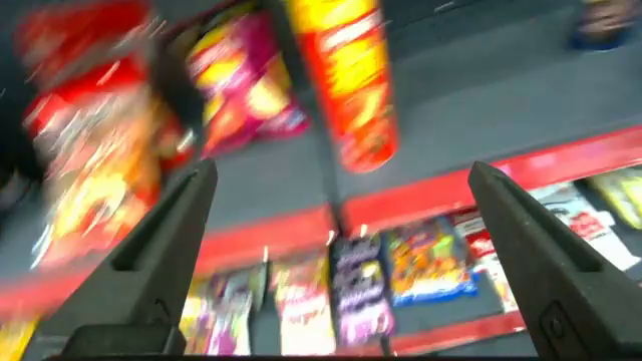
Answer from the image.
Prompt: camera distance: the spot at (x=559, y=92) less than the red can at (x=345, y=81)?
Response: No

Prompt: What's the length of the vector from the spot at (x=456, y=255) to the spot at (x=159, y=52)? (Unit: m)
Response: 0.68 meters

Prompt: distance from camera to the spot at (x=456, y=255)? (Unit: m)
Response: 0.68 meters

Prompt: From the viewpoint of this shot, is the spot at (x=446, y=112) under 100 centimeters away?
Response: Yes

